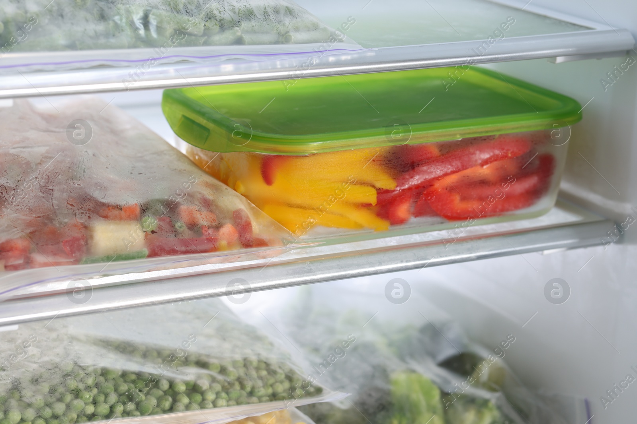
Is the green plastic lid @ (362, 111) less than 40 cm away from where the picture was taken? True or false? False.
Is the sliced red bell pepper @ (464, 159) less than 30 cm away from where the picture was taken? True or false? False.
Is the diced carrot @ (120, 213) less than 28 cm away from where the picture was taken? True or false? False.
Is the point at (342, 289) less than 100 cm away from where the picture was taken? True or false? True.
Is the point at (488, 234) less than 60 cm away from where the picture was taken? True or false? True.
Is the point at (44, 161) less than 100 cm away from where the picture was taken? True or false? True.
